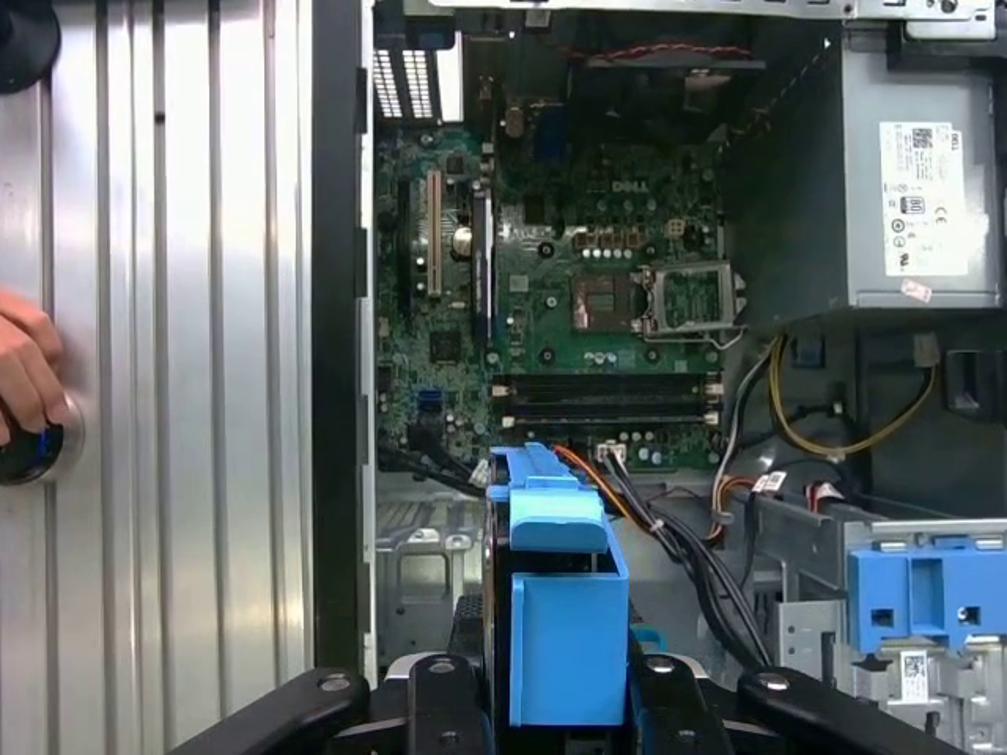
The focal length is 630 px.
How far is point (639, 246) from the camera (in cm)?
44.4
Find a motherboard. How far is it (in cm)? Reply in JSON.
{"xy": [557, 291], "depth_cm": 44.2}
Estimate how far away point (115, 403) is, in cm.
44.5
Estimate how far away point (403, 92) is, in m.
0.39
